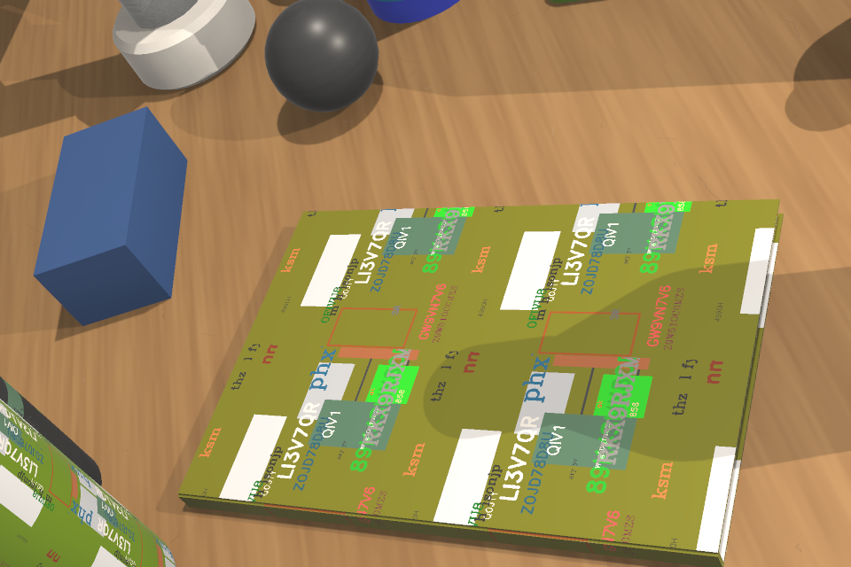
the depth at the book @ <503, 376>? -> 0.463 metres
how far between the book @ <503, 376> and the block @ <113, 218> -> 0.214 metres
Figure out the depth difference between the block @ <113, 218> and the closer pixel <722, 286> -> 0.117 metres
